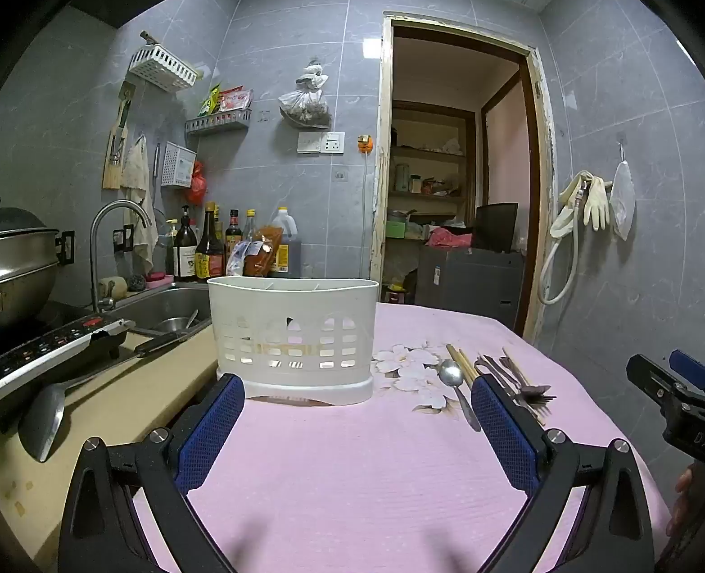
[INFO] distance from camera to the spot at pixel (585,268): 79.2 cm
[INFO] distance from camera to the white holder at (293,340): 26.7 cm
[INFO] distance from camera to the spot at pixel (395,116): 205.2 cm
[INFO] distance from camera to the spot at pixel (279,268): 90.5 cm
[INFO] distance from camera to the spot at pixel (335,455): 20.3 cm
